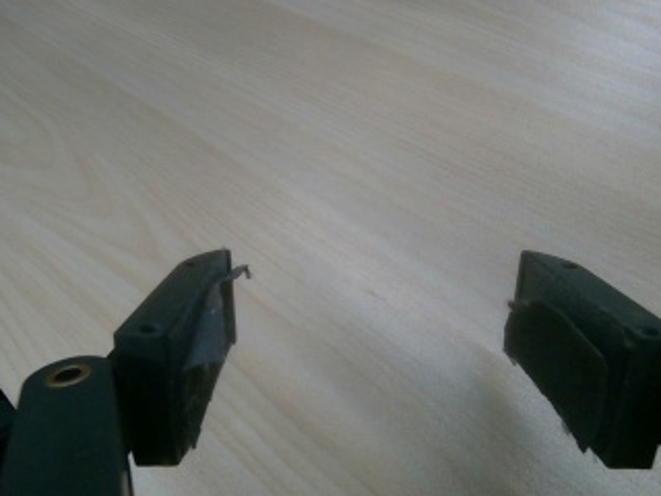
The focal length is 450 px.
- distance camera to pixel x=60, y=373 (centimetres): 7
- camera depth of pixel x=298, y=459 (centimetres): 12
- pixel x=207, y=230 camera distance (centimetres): 16
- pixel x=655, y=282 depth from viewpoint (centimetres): 13
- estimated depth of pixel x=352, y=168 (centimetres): 16
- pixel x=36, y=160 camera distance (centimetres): 19
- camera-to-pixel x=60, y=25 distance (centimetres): 24
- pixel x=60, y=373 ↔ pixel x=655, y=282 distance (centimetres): 15
